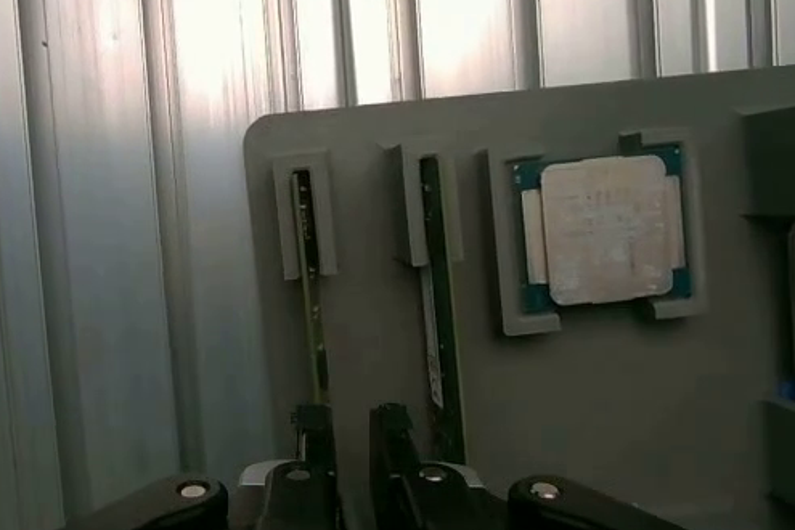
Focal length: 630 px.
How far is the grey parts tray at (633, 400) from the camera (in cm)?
20.6
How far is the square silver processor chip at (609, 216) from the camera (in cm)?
18.7
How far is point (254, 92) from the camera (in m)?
0.207
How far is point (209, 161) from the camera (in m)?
0.207
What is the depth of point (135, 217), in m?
0.207
